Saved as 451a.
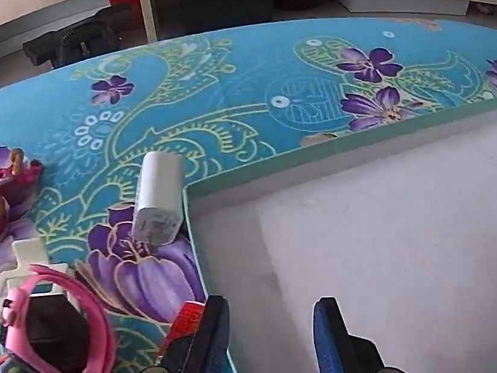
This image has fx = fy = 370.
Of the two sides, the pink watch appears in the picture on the left.
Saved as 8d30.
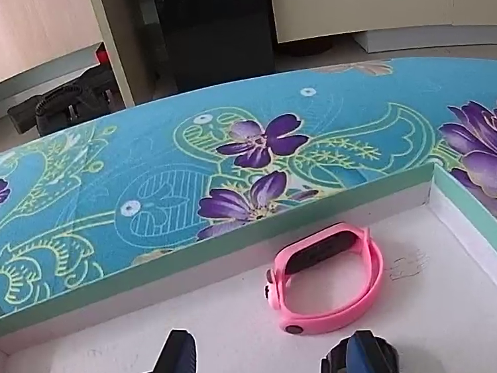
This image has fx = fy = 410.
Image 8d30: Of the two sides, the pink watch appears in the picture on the right.
